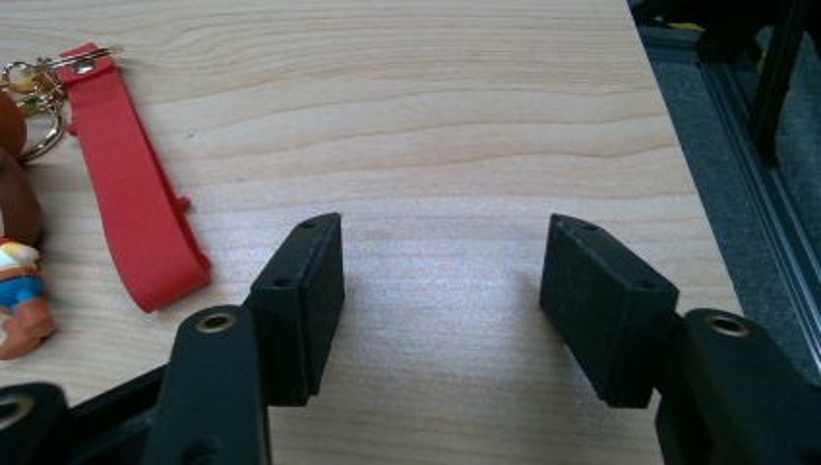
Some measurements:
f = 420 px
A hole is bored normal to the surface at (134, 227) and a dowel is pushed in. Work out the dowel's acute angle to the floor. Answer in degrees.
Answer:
85°.
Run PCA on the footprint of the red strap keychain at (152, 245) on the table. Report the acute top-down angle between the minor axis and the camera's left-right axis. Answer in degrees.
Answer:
35°.
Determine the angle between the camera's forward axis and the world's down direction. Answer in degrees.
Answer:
29°.
